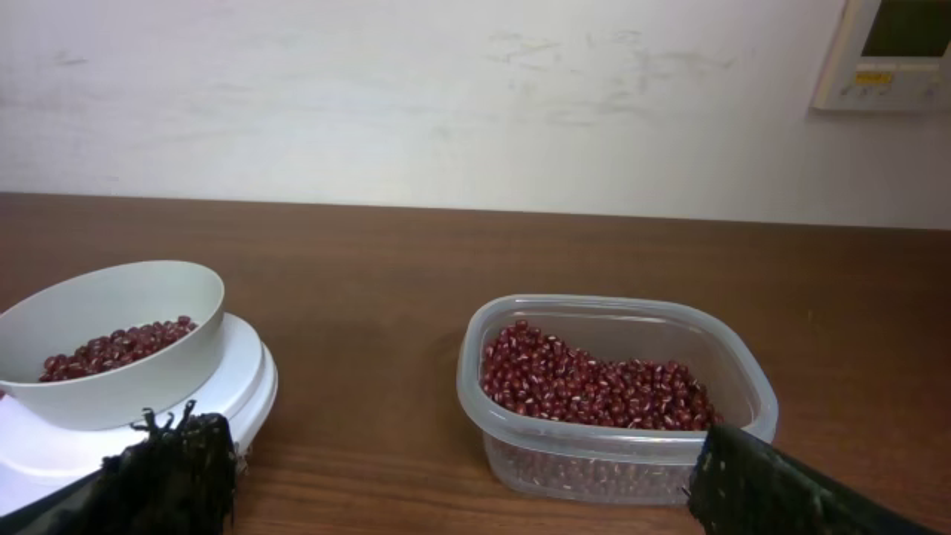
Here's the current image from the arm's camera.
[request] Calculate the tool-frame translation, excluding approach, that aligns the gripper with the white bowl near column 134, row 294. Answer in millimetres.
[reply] To line the gripper up with the white bowl near column 134, row 294 in its own frame, it should move 231 mm to the left and 81 mm down.
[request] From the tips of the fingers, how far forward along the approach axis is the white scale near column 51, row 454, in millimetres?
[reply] Around 114 mm to go.
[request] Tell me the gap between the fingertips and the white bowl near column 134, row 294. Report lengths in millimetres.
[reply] 326 mm.
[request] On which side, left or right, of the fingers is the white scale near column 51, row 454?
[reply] Pretty sure it's left.
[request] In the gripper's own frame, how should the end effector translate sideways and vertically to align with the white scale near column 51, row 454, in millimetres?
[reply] You'd move 221 mm to the left and 122 mm down.
